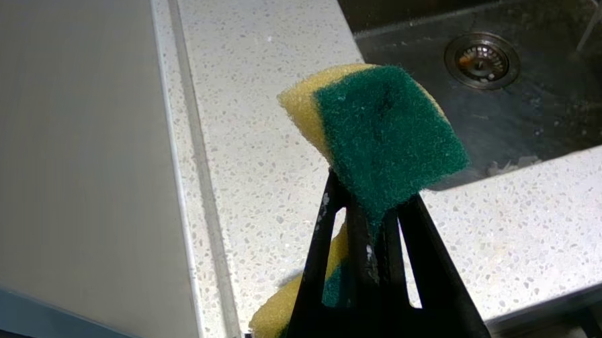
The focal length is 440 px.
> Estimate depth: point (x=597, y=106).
Its depth is about 60.6 centimeters.
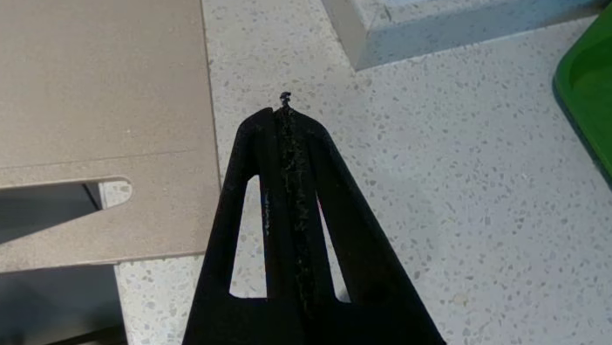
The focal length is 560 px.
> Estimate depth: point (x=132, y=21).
Its depth is about 36.3 centimeters.
